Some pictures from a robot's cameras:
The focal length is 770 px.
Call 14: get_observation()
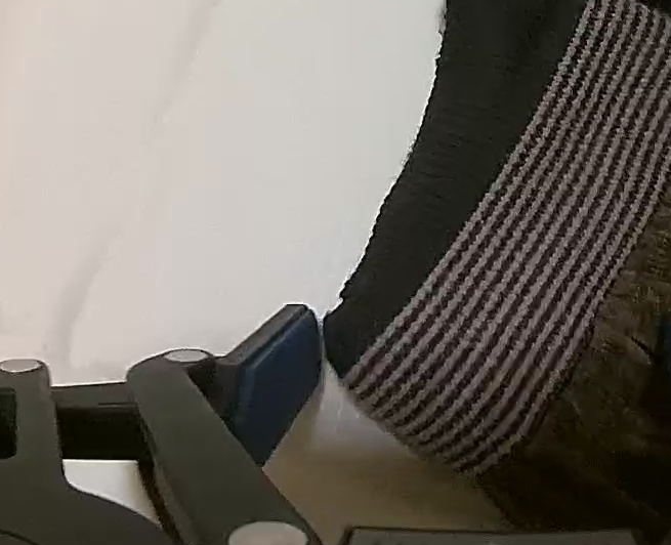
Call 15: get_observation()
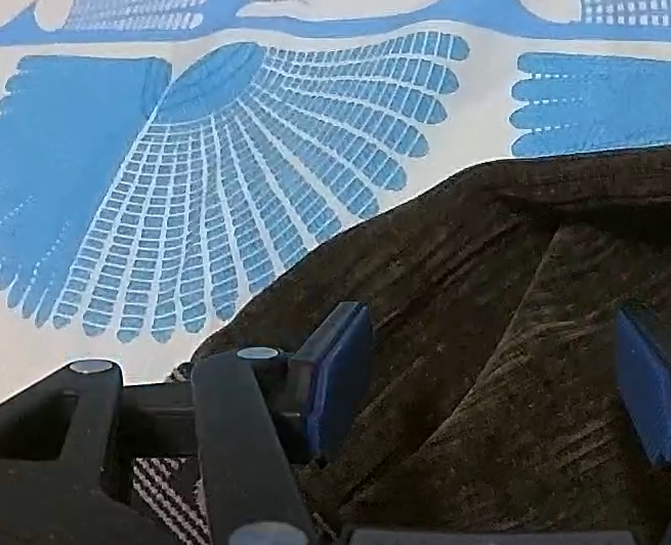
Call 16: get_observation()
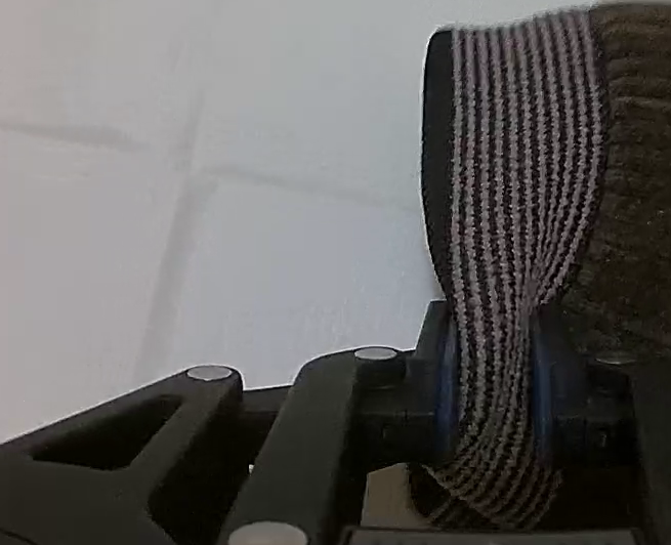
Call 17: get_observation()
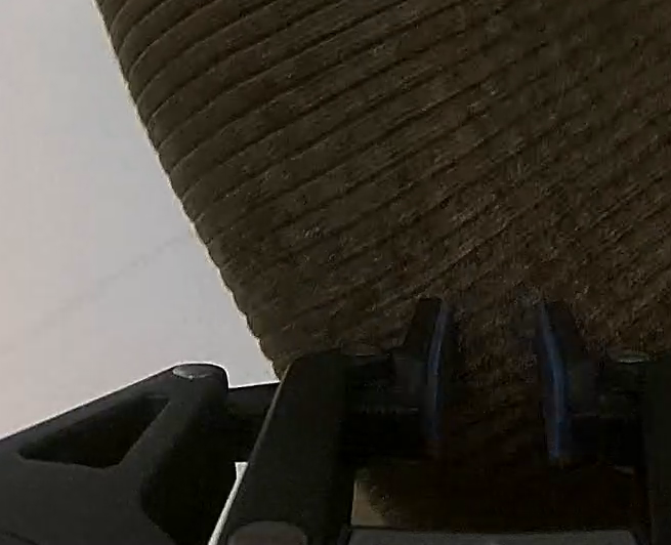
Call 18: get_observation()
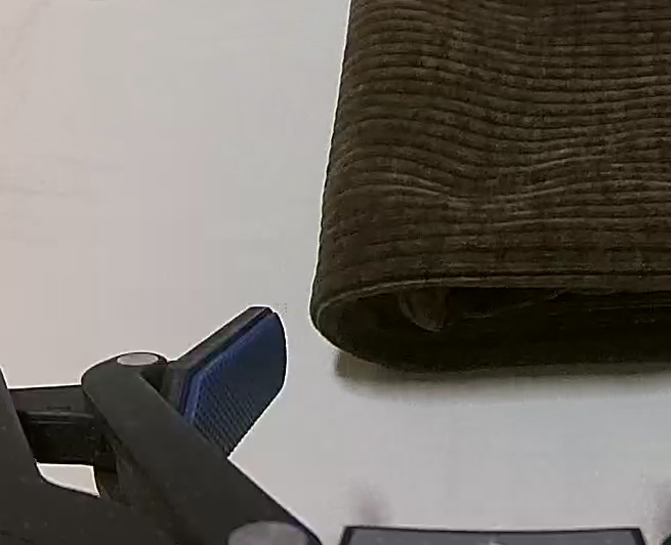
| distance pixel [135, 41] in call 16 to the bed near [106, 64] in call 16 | 0.6 inches |
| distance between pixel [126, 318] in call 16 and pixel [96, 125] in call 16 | 2.9 inches |
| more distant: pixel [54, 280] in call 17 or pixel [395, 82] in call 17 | pixel [54, 280] in call 17 |
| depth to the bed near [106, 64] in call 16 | 11.1 inches |
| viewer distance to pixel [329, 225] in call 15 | 12.0 inches |
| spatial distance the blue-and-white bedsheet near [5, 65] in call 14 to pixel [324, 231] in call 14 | 4.5 inches |
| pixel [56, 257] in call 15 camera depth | 13.7 inches |
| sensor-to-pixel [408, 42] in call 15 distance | 13.1 inches |
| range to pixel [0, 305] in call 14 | 7.7 inches |
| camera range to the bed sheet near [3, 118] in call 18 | 15.8 inches |
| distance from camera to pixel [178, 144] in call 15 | 13.9 inches |
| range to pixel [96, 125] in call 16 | 10.9 inches |
